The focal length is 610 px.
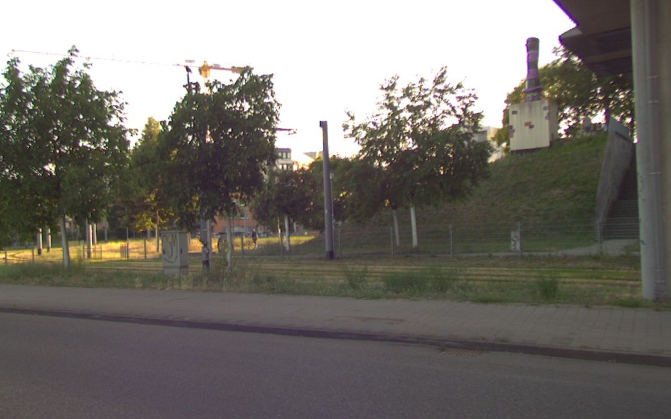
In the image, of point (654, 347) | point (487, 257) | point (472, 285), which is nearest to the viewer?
point (654, 347)

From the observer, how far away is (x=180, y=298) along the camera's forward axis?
45.1 feet

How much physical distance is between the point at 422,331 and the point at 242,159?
7917 millimetres

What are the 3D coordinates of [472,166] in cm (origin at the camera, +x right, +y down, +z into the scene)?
(574, -177, 2756)

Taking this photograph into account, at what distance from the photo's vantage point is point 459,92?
28.1m

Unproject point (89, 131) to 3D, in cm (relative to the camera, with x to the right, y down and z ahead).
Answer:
(-887, -275, 2105)

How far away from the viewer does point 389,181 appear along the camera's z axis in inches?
1234

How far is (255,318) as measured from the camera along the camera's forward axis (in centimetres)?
1074

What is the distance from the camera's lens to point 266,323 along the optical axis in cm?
1029

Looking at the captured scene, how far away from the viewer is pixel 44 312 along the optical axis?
1201cm

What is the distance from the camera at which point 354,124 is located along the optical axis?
31.2 m

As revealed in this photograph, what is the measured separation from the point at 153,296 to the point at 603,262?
15.4 meters

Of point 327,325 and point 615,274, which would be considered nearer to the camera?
point 327,325

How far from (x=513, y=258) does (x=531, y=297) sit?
11.8m

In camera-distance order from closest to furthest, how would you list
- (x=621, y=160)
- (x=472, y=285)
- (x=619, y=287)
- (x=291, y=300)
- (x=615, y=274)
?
(x=291, y=300)
(x=619, y=287)
(x=472, y=285)
(x=615, y=274)
(x=621, y=160)

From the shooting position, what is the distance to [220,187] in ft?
54.2

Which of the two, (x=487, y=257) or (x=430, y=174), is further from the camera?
(x=430, y=174)

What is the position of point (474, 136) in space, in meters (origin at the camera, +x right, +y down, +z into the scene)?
(6.12, -3.20, 29.10)

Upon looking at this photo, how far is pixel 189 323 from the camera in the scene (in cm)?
1022

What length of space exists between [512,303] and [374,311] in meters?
2.48

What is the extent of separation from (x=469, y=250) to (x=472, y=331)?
19.3m

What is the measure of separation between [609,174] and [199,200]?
27780 mm

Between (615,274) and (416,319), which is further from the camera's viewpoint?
(615,274)
